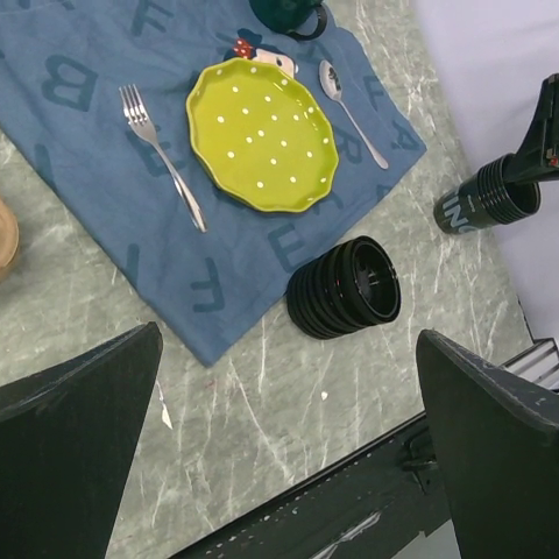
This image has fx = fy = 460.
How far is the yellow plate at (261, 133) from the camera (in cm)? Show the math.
Real span ≈ 19.3 cm
Edges: (215, 65), (307, 207)
Span in the image = sqrt((307 - 215)^2 + (207 - 65)^2) = 169 px
Depth = focal length * real span / span in the image = 460 * 19.3 / 169 = 52.5 cm
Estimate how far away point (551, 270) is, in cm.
75.9
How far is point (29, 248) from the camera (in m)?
0.397
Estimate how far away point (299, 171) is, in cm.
56.4
